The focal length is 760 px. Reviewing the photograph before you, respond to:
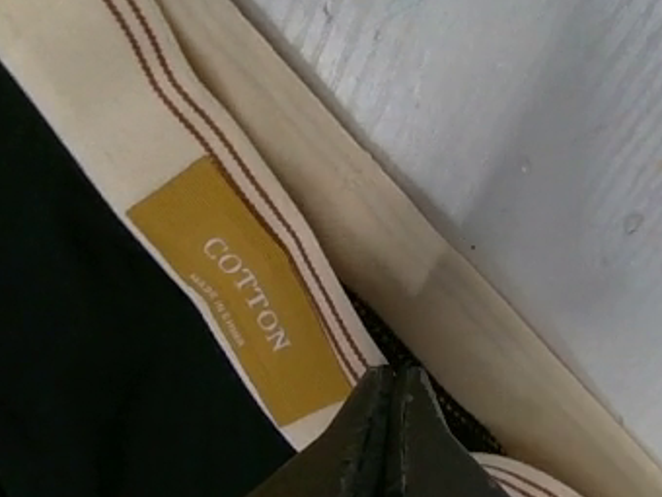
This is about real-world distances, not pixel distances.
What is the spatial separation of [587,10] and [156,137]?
8.2 cm

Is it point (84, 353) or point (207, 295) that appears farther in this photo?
point (84, 353)

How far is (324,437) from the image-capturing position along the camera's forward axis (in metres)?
0.102

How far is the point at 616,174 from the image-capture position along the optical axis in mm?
138

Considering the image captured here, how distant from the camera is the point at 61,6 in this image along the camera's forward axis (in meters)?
0.144

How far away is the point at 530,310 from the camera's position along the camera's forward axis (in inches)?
6.14

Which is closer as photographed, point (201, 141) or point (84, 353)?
point (201, 141)

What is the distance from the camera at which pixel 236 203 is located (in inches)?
5.88

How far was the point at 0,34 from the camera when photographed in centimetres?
14.7

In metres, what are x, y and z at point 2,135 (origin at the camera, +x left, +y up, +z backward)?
(0.066, 0.023, -0.164)

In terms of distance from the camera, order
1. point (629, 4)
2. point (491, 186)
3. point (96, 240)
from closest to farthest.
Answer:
point (629, 4) → point (491, 186) → point (96, 240)

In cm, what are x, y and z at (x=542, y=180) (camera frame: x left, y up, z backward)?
(-4.1, 1.3, -14.3)

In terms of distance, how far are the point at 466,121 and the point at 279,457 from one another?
93 mm

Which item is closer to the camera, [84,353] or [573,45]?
[573,45]

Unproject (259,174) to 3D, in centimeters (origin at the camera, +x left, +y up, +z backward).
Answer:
(1.3, 1.4, -14.7)

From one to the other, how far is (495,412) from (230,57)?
91 mm

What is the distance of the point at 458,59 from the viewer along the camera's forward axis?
13.6 cm

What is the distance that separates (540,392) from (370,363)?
0.126 ft

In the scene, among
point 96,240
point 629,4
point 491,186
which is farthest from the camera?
point 96,240

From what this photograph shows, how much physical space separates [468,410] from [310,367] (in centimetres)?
3.7

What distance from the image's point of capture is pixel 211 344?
0.174 metres

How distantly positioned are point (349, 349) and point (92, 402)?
70 millimetres

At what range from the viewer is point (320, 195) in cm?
15.2
